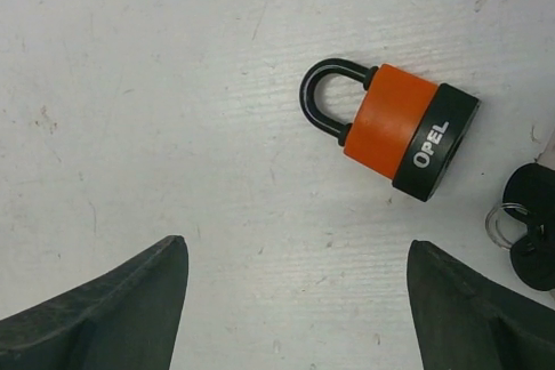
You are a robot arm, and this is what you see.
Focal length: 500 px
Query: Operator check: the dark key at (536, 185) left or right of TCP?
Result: Right, judging by the image.
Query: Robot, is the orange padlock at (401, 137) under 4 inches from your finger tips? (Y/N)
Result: Y
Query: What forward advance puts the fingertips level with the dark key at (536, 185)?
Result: About 4.5 centimetres along the axis.
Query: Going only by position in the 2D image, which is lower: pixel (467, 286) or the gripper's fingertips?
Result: Pixel (467, 286) is lower in the 2D image.
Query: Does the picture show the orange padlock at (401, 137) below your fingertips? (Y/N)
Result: N.
